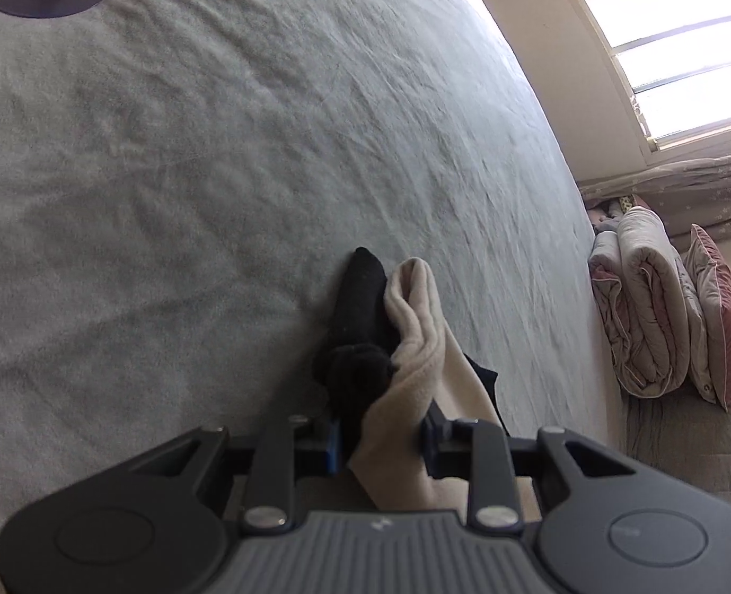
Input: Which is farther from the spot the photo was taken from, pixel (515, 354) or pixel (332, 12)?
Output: pixel (515, 354)
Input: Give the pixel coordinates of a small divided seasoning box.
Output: no small divided seasoning box in this image
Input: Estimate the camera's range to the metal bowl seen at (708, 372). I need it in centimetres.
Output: not in the image
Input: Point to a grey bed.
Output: (200, 173)
